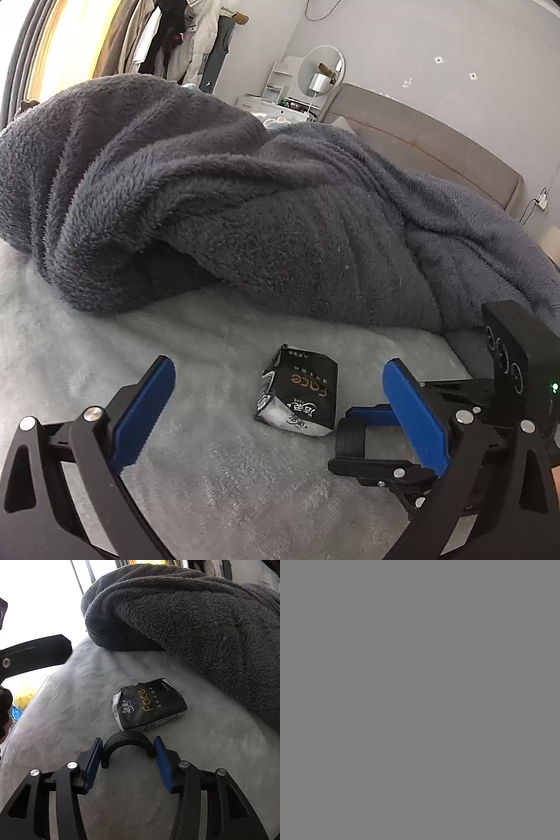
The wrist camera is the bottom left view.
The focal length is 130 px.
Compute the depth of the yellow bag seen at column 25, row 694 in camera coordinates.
about 760 mm
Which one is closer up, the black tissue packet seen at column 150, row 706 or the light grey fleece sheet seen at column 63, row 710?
the black tissue packet
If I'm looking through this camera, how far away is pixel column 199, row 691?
about 166 mm
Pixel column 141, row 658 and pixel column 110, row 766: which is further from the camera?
pixel column 141, row 658
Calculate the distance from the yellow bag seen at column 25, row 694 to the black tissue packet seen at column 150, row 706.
about 1113 mm
